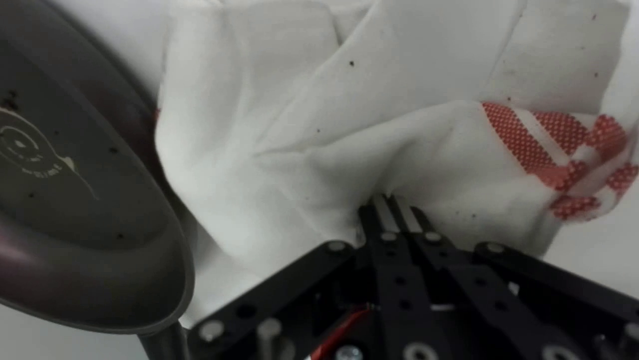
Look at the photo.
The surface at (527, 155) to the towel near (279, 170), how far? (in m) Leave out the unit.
0.110
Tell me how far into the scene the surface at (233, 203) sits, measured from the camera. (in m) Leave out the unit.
0.176
